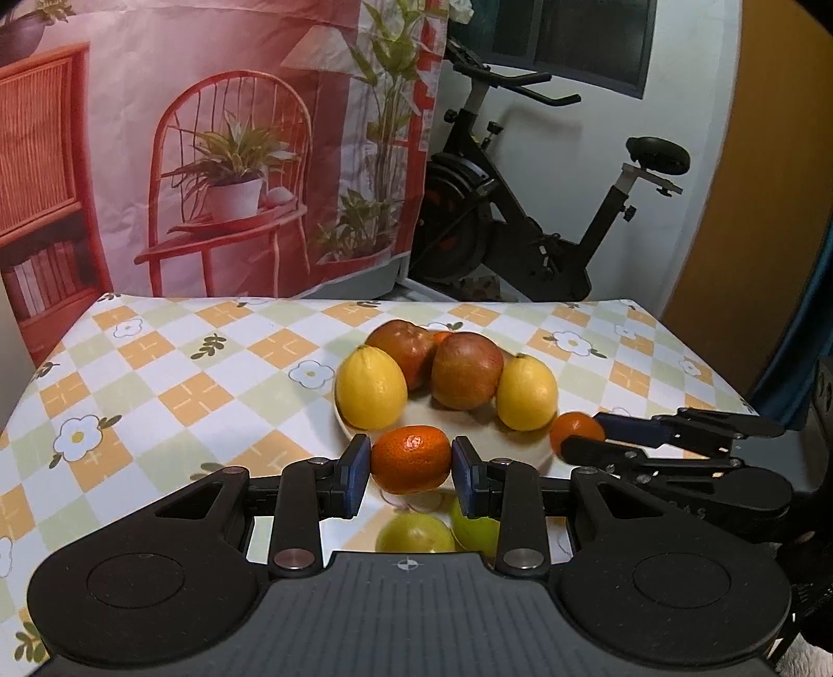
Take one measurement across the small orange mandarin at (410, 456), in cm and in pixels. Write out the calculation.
Physical size ≈ 2.7 cm
Endpoints: (408, 426), (414, 494)
Size in pixels = √((414 - 408)² + (494 - 426)²) = 68 px
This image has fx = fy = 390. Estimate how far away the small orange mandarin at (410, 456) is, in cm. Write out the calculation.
Distance = focal length × physical size / size in pixels = 390 × 2.7 / 68 = 15.5 cm
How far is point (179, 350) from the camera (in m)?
0.369
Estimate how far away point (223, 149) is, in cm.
66.5
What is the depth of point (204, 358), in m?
0.367
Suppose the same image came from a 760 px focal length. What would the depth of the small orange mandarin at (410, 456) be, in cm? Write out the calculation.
Distance = focal length × physical size / size in pixels = 760 × 2.7 / 68 = 30.2 cm
